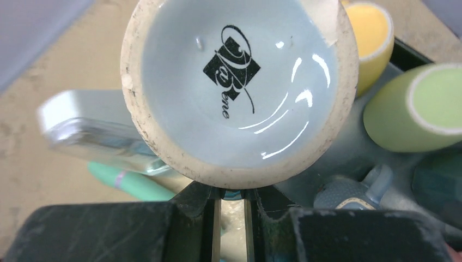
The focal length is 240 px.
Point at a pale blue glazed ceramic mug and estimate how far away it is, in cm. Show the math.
Pixel: (234, 82)
Opposite edges: (123, 94), (354, 94)
Size in pixels = 354 − 123 = 231 px
True size ≈ 8.3 cm
Distance from the camera = focal length × true size ÷ size in pixels = 240 × 8.3 ÷ 231 = 8.6 cm
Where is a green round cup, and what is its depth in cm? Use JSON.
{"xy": [422, 106], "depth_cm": 18.6}
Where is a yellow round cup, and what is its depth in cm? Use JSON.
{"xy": [376, 33], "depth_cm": 19.9}
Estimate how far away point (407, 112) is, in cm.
19.0
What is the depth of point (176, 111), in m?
0.089
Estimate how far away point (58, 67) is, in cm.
46.5
